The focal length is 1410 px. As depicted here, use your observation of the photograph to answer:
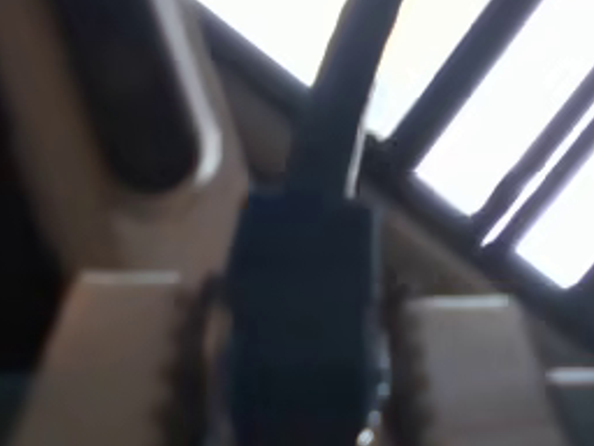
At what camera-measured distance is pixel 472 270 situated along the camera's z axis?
9.380ft

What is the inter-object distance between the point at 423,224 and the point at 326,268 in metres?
2.757

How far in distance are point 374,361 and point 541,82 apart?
8.811ft

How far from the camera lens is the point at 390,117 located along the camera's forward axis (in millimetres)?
2838

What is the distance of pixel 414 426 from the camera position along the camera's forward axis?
0.097 m

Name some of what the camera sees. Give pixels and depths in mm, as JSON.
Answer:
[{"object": "plug", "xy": [295, 437], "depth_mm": 109}]

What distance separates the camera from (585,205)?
9.112ft

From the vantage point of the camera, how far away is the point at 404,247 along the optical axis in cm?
287.9

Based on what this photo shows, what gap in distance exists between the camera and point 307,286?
0.120 metres

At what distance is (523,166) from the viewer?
2.790 metres

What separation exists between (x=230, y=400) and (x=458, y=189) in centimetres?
275.2

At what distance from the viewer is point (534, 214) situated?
2.809 m

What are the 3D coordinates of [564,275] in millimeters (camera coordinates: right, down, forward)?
(539, 105, 2835)

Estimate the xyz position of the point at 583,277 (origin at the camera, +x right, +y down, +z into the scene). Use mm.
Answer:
(574, 109, 2823)
